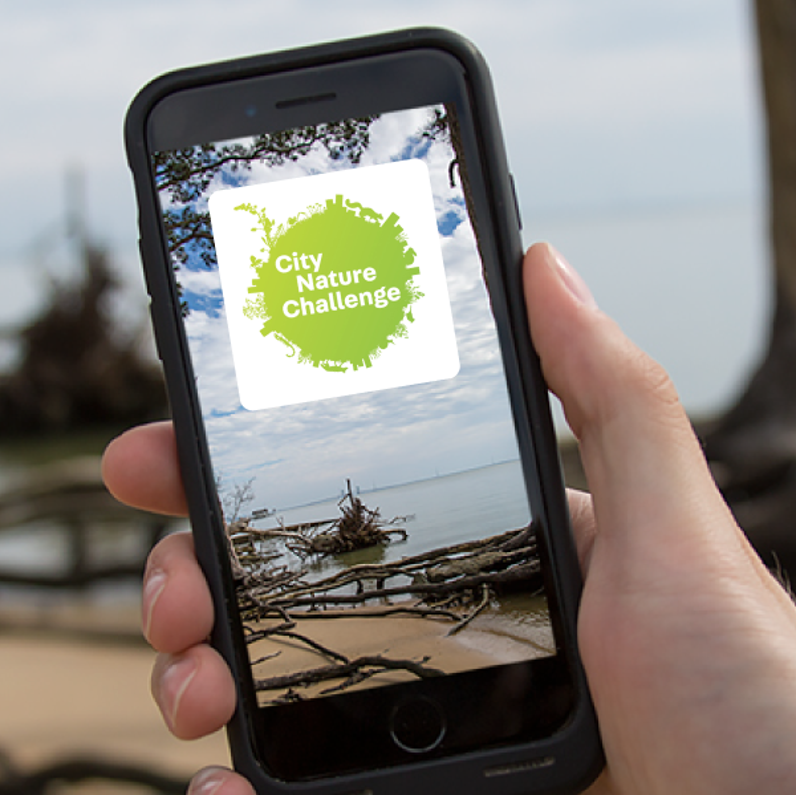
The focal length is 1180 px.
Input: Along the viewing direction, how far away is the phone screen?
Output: 22.0 cm
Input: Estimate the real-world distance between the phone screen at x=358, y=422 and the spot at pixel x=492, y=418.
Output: 2.5 cm
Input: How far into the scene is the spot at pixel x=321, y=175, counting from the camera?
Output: 21.8 cm
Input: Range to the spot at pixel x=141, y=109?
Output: 21.9 cm
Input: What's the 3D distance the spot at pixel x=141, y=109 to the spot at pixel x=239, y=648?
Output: 10.2 cm
